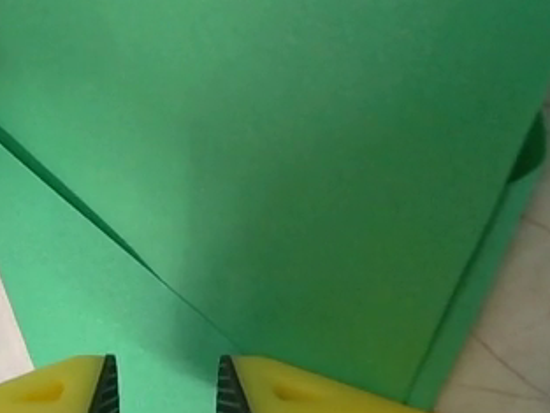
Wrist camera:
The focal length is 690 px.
<question>Is point x=58, y=120 in front of the paper at x=308, y=23, as seen from the camera? Answer yes or no.</question>
<answer>No.</answer>
<question>If I'm looking through this camera, how far away is point x=79, y=113? A rough figure will do.</question>
<answer>Approx. 10 centimeters.</answer>
<question>how far is it the paper at x=308, y=23 to point x=531, y=37
A rough figure will do.</question>
<answer>Approx. 2 centimeters.</answer>
<question>Kindly provide the distance between point x=396, y=324 and point x=58, y=120. A rough figure will do.</question>
<answer>Approx. 6 centimeters.</answer>
